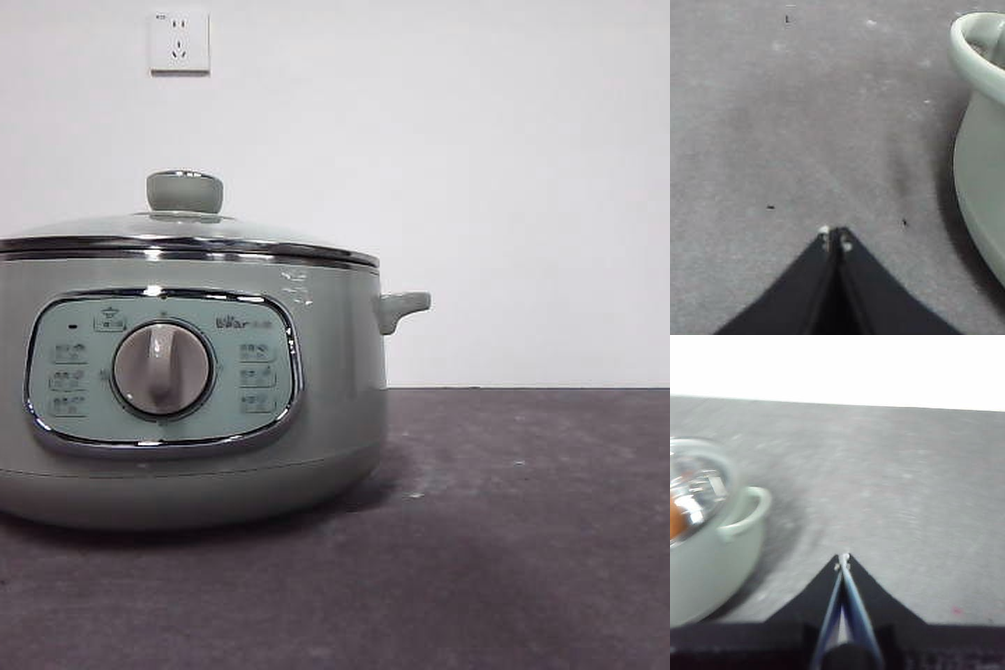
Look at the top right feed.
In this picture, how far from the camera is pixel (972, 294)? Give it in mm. Estimated at 282 mm.
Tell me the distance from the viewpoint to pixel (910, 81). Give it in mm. It's roughly 439 mm from the lens.
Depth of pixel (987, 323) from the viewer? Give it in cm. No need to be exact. Roughly 27 cm from the viewpoint.
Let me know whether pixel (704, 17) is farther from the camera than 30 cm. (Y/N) Y.
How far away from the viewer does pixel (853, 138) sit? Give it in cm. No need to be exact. Its depth is about 37 cm.
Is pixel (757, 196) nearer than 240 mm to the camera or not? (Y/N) N.
